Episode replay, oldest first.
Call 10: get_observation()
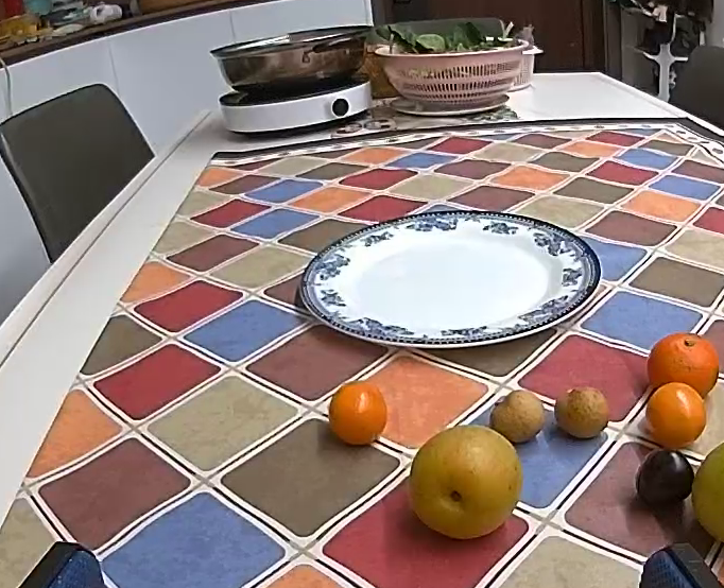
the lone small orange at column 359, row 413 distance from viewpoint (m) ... 0.323
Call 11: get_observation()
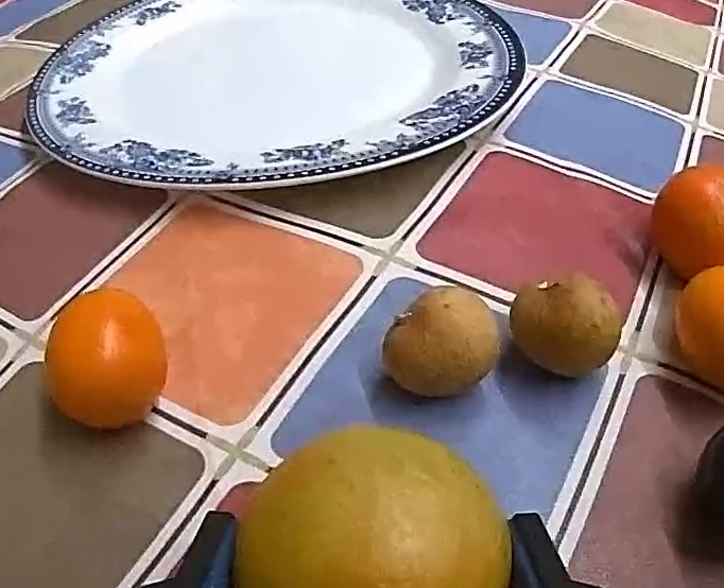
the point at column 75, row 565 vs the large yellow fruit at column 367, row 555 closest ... large yellow fruit at column 367, row 555
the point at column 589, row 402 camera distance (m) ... 0.160
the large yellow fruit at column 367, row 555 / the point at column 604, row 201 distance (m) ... 0.171
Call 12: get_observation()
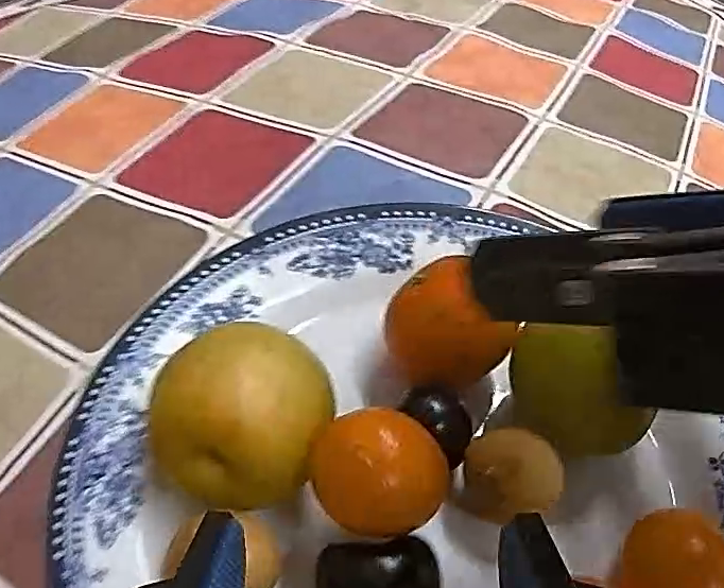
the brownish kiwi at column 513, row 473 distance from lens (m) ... 0.157
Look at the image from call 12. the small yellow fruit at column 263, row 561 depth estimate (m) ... 0.143
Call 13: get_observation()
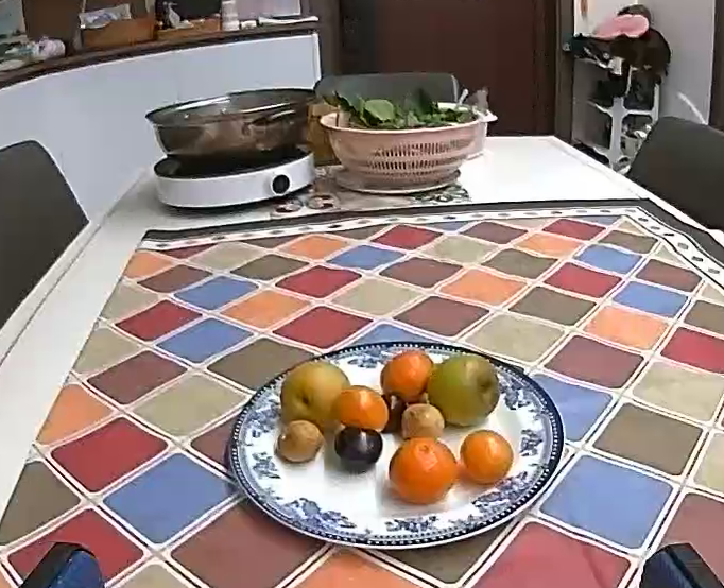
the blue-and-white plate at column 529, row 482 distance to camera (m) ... 0.365
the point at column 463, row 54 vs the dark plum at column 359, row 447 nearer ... dark plum at column 359, row 447
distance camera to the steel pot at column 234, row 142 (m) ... 0.900
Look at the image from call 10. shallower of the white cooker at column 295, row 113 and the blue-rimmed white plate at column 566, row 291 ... blue-rimmed white plate
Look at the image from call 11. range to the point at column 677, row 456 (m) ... 0.148
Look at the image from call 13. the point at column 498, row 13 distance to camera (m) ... 2.424
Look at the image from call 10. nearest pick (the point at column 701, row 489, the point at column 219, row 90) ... point at column 701, row 489
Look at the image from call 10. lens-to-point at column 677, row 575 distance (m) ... 0.088
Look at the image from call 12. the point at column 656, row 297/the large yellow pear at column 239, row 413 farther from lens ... large yellow pear at column 239, row 413
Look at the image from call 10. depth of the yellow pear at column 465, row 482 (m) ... 0.248
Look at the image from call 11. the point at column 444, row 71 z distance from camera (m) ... 0.270
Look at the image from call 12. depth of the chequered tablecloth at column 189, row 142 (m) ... 0.293
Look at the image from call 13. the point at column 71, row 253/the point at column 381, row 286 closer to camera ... point at column 381, row 286
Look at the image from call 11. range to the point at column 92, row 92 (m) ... 0.260
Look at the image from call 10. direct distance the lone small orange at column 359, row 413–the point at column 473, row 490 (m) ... 0.090
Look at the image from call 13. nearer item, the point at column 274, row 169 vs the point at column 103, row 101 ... point at column 274, row 169
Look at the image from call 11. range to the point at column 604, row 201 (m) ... 0.219
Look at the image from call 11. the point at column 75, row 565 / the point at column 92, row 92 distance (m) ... 0.206
